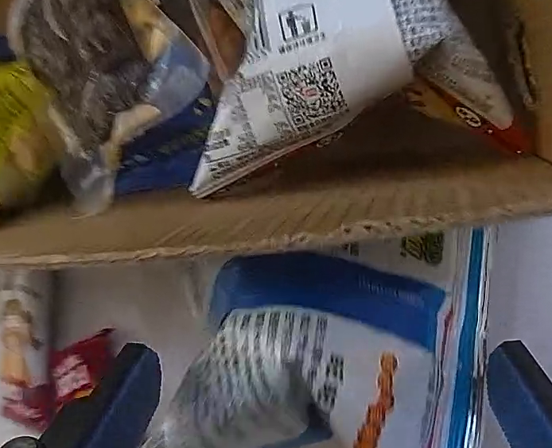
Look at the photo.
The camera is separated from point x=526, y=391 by 8 cm.
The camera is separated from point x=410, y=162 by 13 cm.
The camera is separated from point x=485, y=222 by 7 cm.
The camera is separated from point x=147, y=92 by 14 cm.
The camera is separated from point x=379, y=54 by 10 cm.
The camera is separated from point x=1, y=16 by 22 cm.
